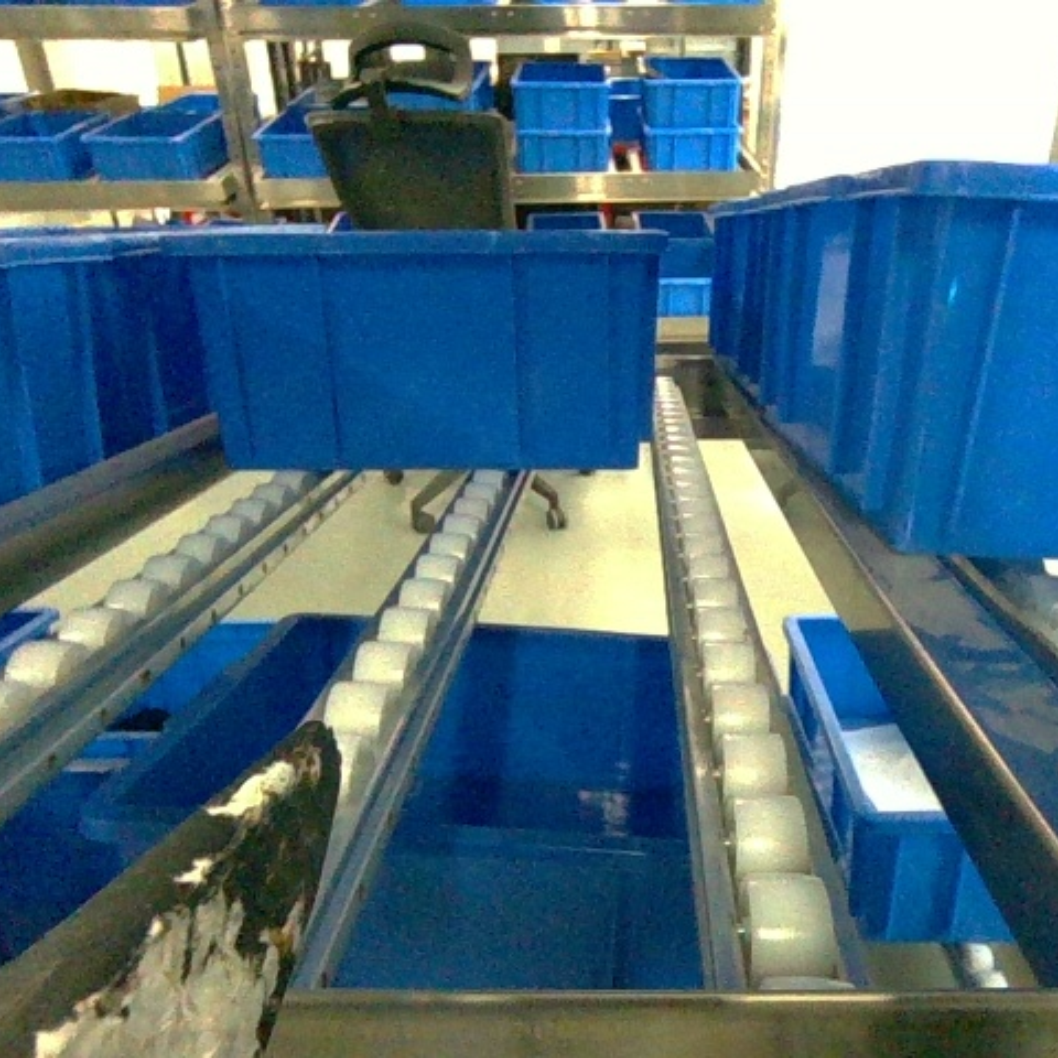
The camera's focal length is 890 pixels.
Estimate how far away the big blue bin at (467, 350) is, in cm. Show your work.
Physical size ≈ 31.2 cm
Opposite edges: (208, 350), (653, 350)
Size in the image = 653 − 208 = 445 px
Distance = focal length × physical size ÷ size in the image = 890 × 31.2 ÷ 445 = 62.4 cm
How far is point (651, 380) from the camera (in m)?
0.652
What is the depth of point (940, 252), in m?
0.364
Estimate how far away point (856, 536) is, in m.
0.442
